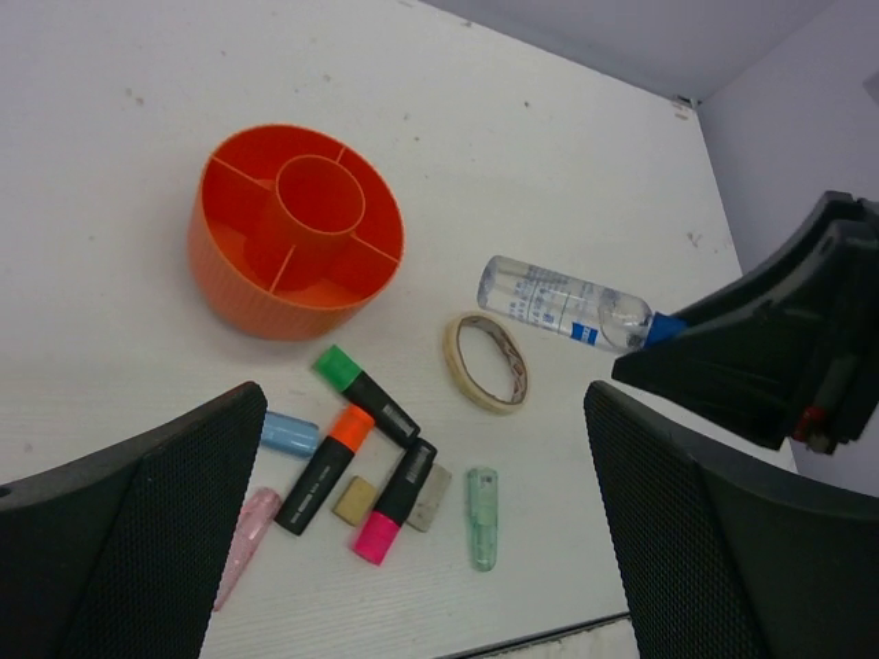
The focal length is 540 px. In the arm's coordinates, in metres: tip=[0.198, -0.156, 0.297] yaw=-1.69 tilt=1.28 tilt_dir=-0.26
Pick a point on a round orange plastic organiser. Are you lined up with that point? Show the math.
Round orange plastic organiser: pixel (297, 223)
Spot straight below the gripper: (252, 508)
Gap right in the image ~ -0.015 m (as if seen from straight overhead; perspective puts the point's pixel right of the landing spot)
Gap up in the image ~ 0.163 m
Image right, in the arm's axes = (cos(yaw), sin(yaw)) = (cos(-1.69), sin(-1.69)) = (-0.119, -0.993)
Image up, in the arm's axes = (-sin(yaw), cos(yaw)) = (0.993, -0.119)
Move = gap right * image right + gap up * image up = -0.015 * (-0.119, -0.993) + 0.163 * (0.993, -0.119) = (0.164, -0.005) m
Target = tip + move = (0.198, -0.156) + (0.164, -0.005) = (0.362, -0.161) m
Length of the move = sqrt(0.164**2 + (-0.005)**2) = 0.164 m
Lined up (within 0.02 m)? 0.164 >= 0.02, so no
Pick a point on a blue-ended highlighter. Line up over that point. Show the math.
Blue-ended highlighter: pixel (291, 435)
Spot straight below the gripper: (252, 508)
Gap right in the image ~ 0.019 m
Gap up in the image ~ 0.053 m
Image right, in the arm's axes = (cos(yaw), sin(yaw)) = (cos(-1.69), sin(-1.69)) = (-0.119, -0.993)
Image up, in the arm's axes = (-sin(yaw), cos(yaw)) = (0.993, -0.119)
Move = gap right * image right + gap up * image up = 0.019 * (-0.119, -0.993) + 0.053 * (0.993, -0.119) = (0.050, -0.025) m
Target = tip + move = (0.198, -0.156) + (0.050, -0.025) = (0.248, -0.181) m
Length of the move = sqrt(0.050**2 + (-0.025)**2) = 0.056 m
Lined up before moving (within 0.02 m)? 0.056 >= 0.02, so no
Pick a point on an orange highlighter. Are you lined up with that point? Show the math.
Orange highlighter: pixel (339, 445)
Spot straight below the gripper: (252, 508)
Gap right in the image ~ 0.057 m
Gap up in the image ~ 0.049 m
Image right, in the arm's axes = (cos(yaw), sin(yaw)) = (cos(-1.69), sin(-1.69)) = (-0.119, -0.993)
Image up, in the arm's axes = (-sin(yaw), cos(yaw)) = (0.993, -0.119)
Move = gap right * image right + gap up * image up = 0.057 * (-0.119, -0.993) + 0.049 * (0.993, -0.119) = (0.042, -0.062) m
Target = tip + move = (0.198, -0.156) + (0.042, -0.062) = (0.240, -0.218) m
Length of the move = sqrt(0.042**2 + (-0.062)**2) = 0.075 m
Lined up (within 0.02 m)? 0.075 >= 0.02, so no
